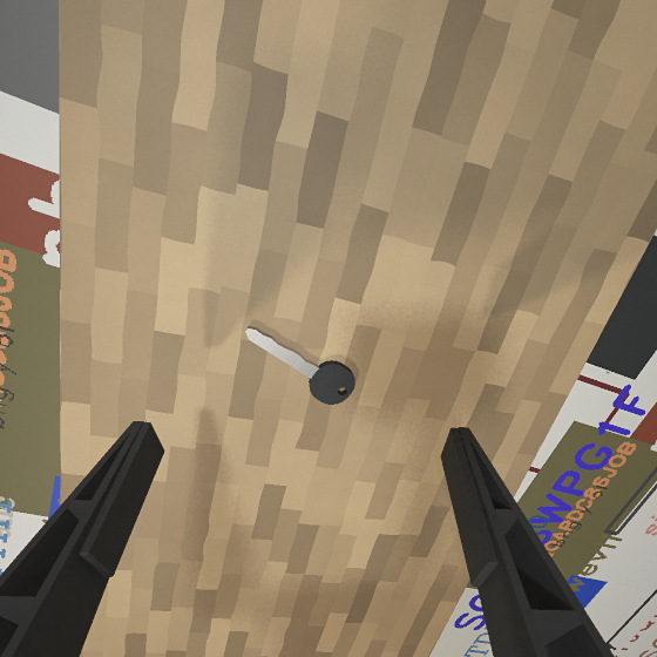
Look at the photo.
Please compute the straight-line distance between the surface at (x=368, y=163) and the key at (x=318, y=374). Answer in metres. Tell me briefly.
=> Somewhere around 0.084 meters.
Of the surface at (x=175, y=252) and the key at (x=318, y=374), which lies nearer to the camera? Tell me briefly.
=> The closer one is the surface at (x=175, y=252).
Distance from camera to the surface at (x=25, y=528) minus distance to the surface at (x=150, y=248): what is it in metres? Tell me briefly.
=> 0.042 meters behind.
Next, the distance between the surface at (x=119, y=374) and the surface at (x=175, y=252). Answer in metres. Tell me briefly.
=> Around 0.057 meters, point to point.
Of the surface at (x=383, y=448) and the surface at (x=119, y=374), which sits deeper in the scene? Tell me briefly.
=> The farther one is the surface at (x=383, y=448).
